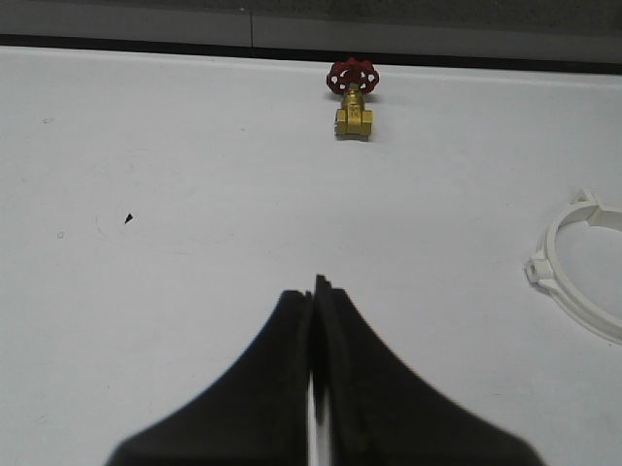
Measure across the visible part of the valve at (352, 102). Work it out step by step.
Physical size ≈ 7.3 cm
Edge pixels: (352, 57), (352, 133)
Size in the image = 133 - 57 = 76 px
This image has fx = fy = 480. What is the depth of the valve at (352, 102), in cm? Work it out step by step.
Distance from the camera = focal length * physical size / size in the image = 480 * 7.3 / 76 = 46.1 cm
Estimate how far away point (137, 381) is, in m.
0.311
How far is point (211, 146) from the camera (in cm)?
44.7
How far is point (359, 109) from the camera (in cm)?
45.2
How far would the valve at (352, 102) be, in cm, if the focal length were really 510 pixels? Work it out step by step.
Distance from the camera = focal length * physical size / size in the image = 510 * 7.3 / 76 = 49.0 cm
